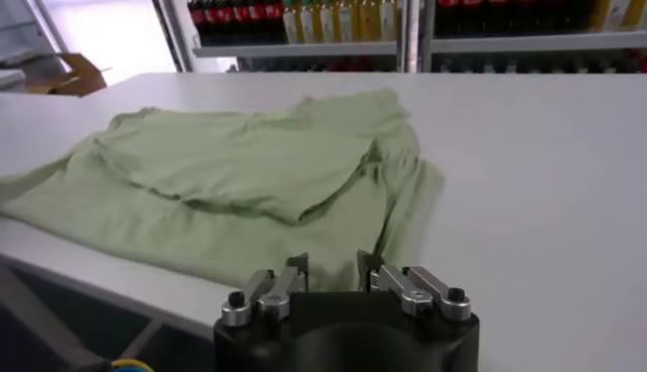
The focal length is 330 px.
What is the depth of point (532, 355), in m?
0.215
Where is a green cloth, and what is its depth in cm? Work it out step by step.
Pixel: (205, 195)
Edges: (15, 217), (441, 183)
Apparent size = sqrt((441 - 15)**2 + (217 - 183)**2) = 427 px
True size ~ 52.1 cm
Depth = focal length * true size / apparent size = 330 * 52.1 / 427 = 40.3 cm
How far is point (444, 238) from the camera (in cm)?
30.5
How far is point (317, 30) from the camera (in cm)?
120.4
